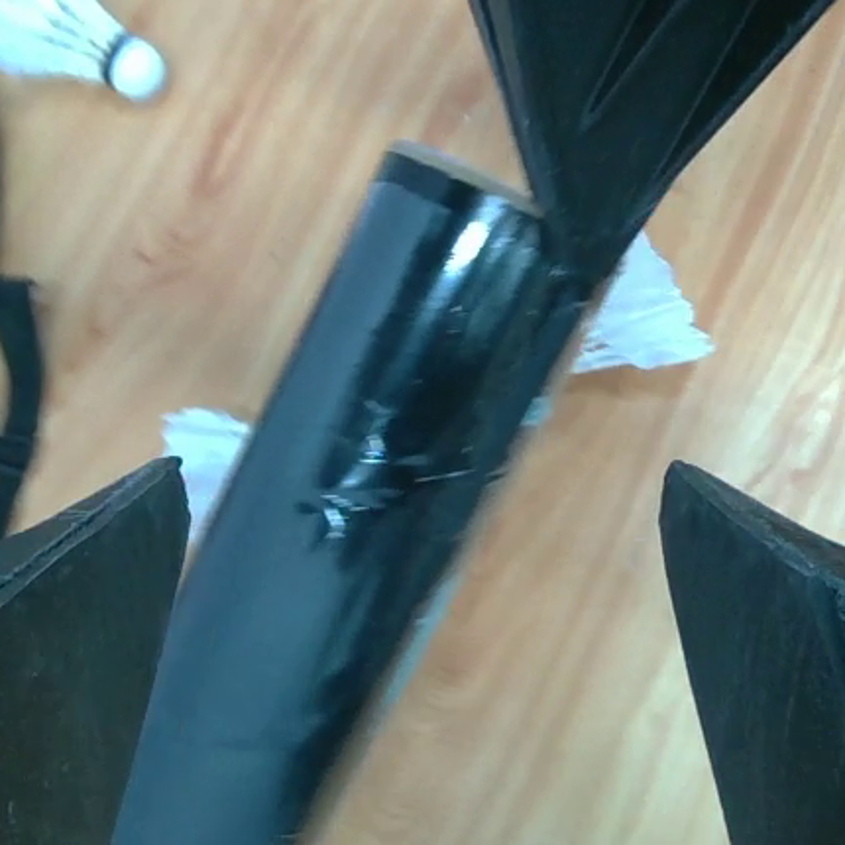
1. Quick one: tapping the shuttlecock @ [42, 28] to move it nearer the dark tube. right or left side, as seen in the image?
left
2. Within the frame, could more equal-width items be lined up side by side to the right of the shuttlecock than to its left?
yes
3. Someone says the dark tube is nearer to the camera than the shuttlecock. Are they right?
yes
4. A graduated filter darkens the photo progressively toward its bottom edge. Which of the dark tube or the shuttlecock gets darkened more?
the dark tube
